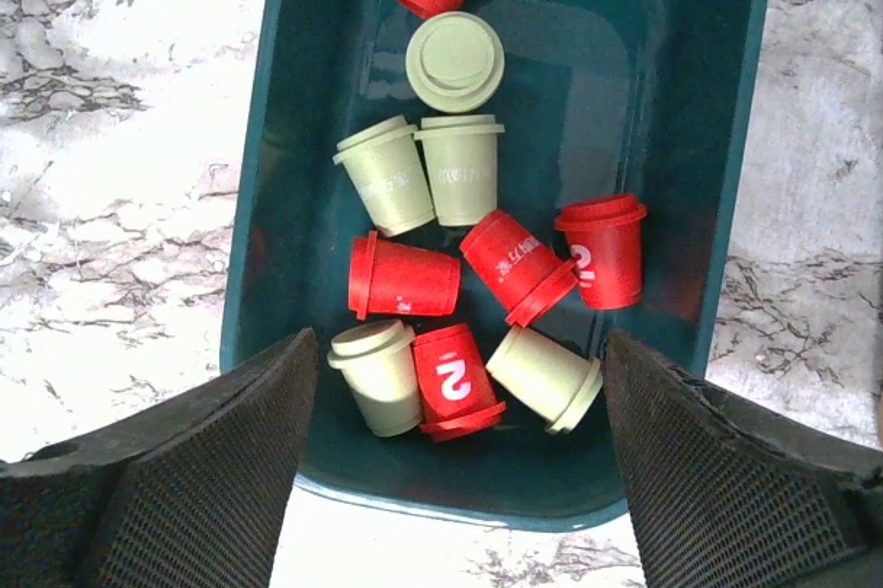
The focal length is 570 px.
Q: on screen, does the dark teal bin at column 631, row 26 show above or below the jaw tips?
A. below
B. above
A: B.
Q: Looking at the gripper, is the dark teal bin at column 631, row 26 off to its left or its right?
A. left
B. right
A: B.
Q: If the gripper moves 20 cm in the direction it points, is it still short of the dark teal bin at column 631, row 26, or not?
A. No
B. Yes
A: A.
